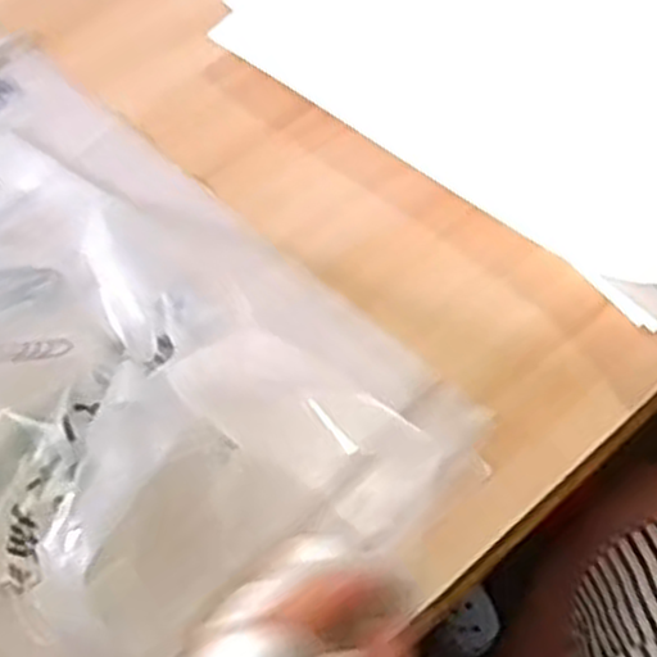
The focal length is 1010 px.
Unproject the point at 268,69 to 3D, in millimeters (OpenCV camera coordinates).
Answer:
(-42, -184, 713)

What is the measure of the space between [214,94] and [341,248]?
0.160 metres

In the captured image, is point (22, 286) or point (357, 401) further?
point (22, 286)

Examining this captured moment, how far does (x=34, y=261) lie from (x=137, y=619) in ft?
0.841

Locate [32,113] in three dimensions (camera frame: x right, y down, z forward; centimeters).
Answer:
(-21.3, -15.6, 74.0)

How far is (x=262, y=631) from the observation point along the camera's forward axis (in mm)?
268

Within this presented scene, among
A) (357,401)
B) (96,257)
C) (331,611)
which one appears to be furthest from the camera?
(96,257)

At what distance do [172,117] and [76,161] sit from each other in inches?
2.87

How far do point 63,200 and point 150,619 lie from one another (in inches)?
11.89

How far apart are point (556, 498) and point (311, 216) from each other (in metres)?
0.247

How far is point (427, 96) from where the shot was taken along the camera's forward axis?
2.270 feet

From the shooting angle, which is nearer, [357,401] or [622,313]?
[357,401]

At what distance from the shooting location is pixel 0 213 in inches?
27.66

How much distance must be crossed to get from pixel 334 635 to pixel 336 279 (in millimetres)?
389

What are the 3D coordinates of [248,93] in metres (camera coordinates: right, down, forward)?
(-0.057, -0.167, 0.713)

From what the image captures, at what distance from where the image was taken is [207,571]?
55.3cm

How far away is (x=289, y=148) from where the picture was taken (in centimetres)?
69.1

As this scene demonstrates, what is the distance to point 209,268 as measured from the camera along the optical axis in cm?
58.5

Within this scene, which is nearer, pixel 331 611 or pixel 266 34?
pixel 331 611

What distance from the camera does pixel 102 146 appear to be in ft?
2.352

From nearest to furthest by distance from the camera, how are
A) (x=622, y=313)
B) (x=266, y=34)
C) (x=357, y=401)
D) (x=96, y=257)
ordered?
(x=357, y=401) < (x=622, y=313) < (x=96, y=257) < (x=266, y=34)

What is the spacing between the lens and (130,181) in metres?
0.700

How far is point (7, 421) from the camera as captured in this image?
0.544 metres
